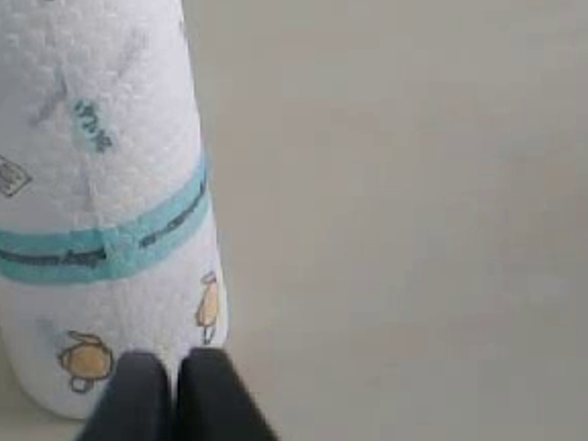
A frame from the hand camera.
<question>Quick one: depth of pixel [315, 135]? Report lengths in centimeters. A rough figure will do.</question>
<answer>47</answer>
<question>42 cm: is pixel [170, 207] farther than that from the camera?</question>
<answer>No.</answer>
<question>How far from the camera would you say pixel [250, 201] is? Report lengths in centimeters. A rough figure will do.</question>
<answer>44</answer>
